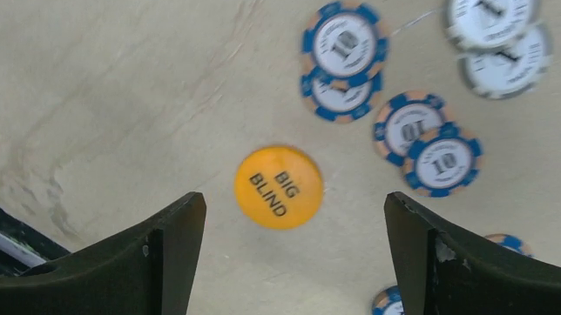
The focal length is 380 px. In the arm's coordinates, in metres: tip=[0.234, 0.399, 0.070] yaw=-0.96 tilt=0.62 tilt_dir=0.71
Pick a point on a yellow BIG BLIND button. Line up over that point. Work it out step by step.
Yellow BIG BLIND button: pixel (277, 177)
Spot straight below the gripper: (302, 161)
Offset right in the picture ≈ -0.013 m
Offset up in the picture ≈ -0.009 m
Picture right, in the arm's axes = (cos(yaw), sin(yaw)) = (cos(-0.96), sin(-0.96)) = (0.574, -0.819)
Picture up, in the arm's axes = (-sin(yaw), cos(yaw)) = (0.819, 0.574)
Move = offset right × picture right + offset up × picture up = -0.013 × (0.574, -0.819) + (-0.009) × (0.819, 0.574) = (-0.015, 0.005) m
Goal = tip + move = (0.234, 0.399) + (-0.015, 0.005) = (0.219, 0.404) m
Length of the move = √((-0.015)² + 0.005²) = 0.016 m
Lined up to begin with (within 0.02 m)? 0.016 < 0.02, so yes
